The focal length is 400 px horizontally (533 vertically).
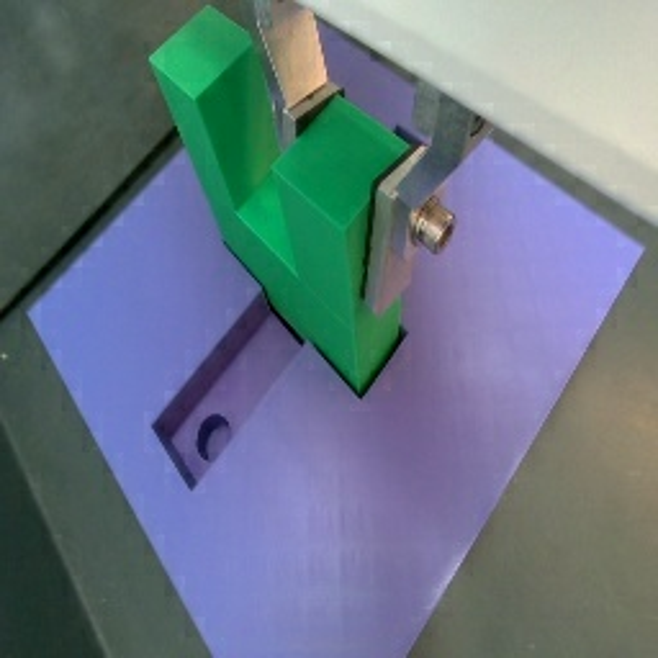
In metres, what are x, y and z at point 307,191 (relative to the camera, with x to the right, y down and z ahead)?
(-0.004, -0.031, 0.118)

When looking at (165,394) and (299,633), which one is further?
(165,394)

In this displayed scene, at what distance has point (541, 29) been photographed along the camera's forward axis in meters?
0.06

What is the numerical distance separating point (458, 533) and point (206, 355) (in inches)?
5.12

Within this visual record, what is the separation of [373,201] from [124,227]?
0.590 ft

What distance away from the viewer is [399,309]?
0.18m

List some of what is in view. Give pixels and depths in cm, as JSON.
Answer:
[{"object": "purple board", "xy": [489, 438], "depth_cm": 17.0}, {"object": "green block", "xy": [289, 206], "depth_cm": 12.9}]

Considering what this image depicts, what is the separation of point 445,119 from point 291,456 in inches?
4.85

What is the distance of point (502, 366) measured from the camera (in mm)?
179

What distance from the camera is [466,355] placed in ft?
0.60

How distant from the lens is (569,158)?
2.50 inches

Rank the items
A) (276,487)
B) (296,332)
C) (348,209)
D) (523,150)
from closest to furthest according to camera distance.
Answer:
(348,209), (276,487), (296,332), (523,150)

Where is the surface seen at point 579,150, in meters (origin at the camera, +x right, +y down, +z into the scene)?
(0.040, -0.021, 0.061)

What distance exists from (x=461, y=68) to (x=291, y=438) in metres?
0.14

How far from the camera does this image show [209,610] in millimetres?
162

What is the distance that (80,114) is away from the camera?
0.983 feet

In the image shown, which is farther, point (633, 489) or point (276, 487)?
point (633, 489)

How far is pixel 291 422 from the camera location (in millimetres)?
184
